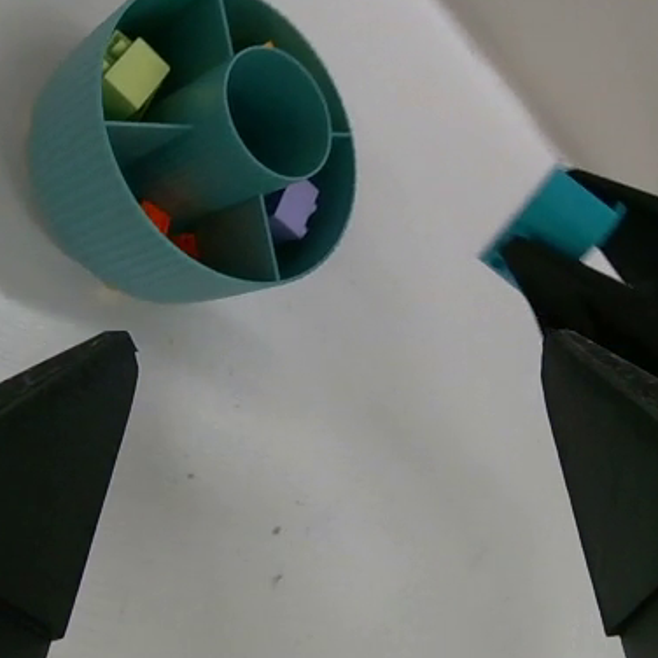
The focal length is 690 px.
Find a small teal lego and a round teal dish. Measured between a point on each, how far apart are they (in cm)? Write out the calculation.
Small teal lego: pixel (562, 216), depth: about 27.6 cm
Round teal dish: pixel (97, 163), depth: about 27.7 cm
Gap in the image plane: about 19.0 cm
Depth gap = 27.7 - 27.6 = 0.1 cm
Distance = sqrt(gap in the image plane^2 + depth gap^2) = sqrt(19.0^2 + 0.1^2) = 19.0 cm
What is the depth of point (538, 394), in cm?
66.9
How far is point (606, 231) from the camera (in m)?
0.28
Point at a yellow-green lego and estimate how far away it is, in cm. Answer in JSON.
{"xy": [135, 72], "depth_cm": 30.0}
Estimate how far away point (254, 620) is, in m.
0.39
